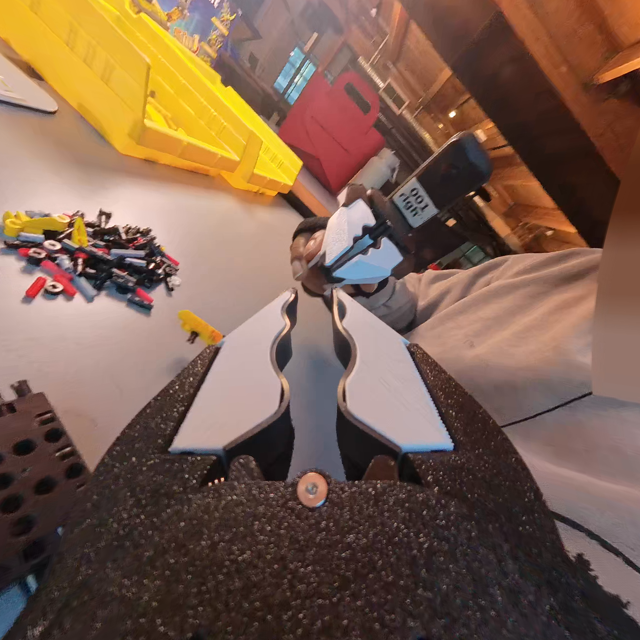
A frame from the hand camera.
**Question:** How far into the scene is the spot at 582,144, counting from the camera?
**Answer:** 3122 mm

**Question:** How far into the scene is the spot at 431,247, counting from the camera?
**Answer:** 1290 mm

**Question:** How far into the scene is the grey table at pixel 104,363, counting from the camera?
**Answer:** 156 mm

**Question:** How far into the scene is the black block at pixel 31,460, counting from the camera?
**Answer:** 95 mm

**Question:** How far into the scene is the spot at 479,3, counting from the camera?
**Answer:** 2839 mm

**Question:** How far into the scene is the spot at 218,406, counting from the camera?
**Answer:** 73 mm

